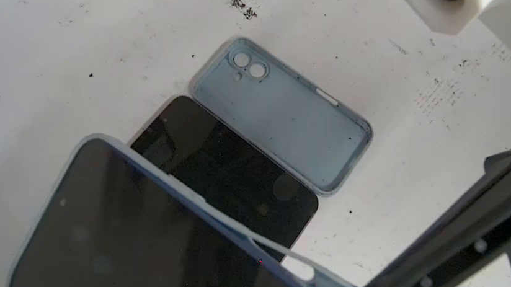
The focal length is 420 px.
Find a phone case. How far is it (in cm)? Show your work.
Location: (314, 136)
Opposite edges: (211, 59), (353, 165)
Size in the image = √((353 - 211)² + (165 - 59)²) = 177 px
Real size ≈ 15.3 cm
Distance = focal length × real size / size in the image = 420 × 15.3 / 177 = 36.3 cm
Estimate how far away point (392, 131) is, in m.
0.36
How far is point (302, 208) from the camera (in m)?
0.32
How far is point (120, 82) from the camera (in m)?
0.37
